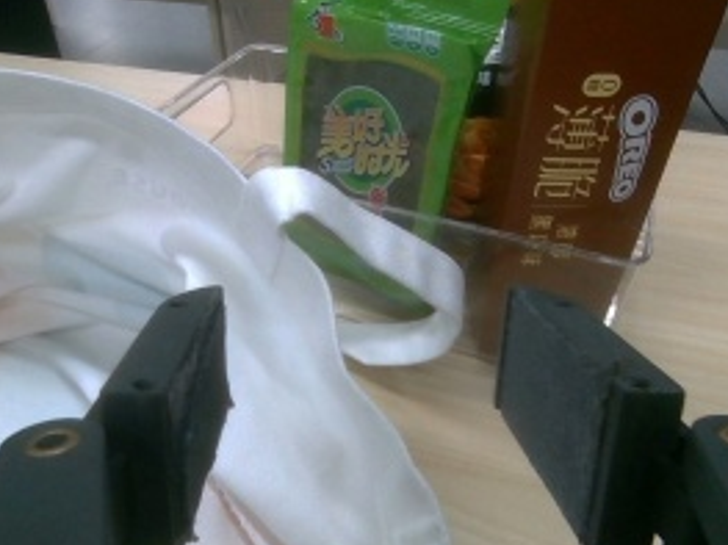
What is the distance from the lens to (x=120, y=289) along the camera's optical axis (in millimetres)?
303

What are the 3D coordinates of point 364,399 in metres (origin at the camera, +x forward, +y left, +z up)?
(0.160, 0.000, -0.034)

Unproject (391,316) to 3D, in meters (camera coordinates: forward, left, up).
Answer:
(0.312, -0.013, -0.023)

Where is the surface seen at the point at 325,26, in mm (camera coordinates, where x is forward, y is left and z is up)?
(279, 19, 113)

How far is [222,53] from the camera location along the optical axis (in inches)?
68.15

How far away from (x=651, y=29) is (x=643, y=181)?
0.183 feet

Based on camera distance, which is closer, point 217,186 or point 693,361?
point 217,186

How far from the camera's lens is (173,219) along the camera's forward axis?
0.950 ft

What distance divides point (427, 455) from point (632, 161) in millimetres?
140

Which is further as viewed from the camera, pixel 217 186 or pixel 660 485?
pixel 217 186

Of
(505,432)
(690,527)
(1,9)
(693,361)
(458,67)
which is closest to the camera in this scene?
(690,527)

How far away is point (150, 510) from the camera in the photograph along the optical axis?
0.236 feet

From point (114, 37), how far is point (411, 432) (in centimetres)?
245.3

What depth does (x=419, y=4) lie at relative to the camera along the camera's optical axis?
0.251 m

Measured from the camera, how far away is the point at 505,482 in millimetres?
249

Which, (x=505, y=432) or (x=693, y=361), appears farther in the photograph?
(x=693, y=361)

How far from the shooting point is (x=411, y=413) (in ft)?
0.896

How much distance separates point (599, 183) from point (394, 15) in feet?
0.359

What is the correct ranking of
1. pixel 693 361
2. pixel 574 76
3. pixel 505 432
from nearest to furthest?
pixel 574 76
pixel 505 432
pixel 693 361

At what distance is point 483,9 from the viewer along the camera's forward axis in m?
0.234

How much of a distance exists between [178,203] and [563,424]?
9.30 inches

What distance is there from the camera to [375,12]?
26.5cm

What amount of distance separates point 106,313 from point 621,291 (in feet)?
0.786
